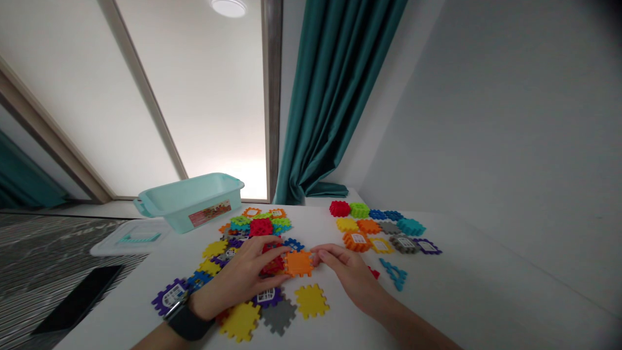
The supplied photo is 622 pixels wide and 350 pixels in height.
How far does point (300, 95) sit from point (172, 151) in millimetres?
1109

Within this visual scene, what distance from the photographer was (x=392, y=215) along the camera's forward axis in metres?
0.571

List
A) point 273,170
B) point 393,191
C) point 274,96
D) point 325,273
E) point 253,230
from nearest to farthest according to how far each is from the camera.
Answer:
point 325,273 → point 253,230 → point 274,96 → point 273,170 → point 393,191

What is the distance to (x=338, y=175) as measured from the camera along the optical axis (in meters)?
1.235

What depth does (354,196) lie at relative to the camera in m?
1.202

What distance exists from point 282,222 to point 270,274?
17.6cm

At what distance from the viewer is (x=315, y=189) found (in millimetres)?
1140

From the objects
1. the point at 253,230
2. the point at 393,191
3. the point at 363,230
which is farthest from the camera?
the point at 393,191

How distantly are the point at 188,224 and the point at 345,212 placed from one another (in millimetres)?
462

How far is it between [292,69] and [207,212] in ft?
3.166

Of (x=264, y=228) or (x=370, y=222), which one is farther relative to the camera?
(x=370, y=222)

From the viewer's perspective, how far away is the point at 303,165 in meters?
0.992

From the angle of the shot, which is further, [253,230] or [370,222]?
[370,222]

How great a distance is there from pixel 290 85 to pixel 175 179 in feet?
4.183

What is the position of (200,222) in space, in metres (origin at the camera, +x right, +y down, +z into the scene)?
(-0.311, 0.178, 0.390)

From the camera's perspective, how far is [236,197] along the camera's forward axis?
477 mm

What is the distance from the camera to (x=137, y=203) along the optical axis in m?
0.311

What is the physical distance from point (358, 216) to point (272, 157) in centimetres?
76.3

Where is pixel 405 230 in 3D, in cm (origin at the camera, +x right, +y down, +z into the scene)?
(27.2, 21.5, 49.8)

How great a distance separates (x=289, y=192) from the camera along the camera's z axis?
3.760ft

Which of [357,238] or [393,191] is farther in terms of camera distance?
[393,191]

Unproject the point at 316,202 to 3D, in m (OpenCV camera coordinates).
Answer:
(0.032, 0.234, 1.011)

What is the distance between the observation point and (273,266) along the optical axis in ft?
1.059
